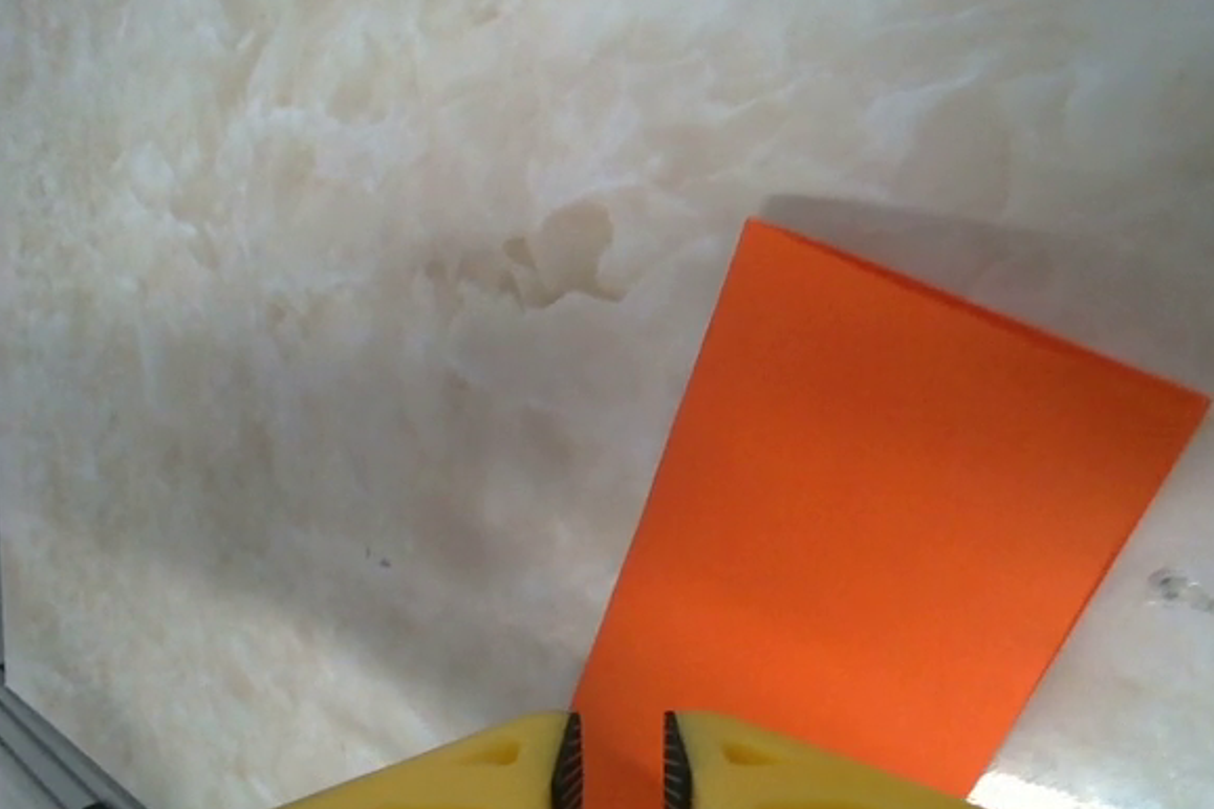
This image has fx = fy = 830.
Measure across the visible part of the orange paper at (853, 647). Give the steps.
True size ≈ 9.3 cm
Edges: (627, 560), (1018, 712)
Size in the image = √((1018 − 627)² + (712 − 560)²) = 420 px
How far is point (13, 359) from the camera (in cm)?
51.8
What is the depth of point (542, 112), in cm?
22.7
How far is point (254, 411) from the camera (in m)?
0.34
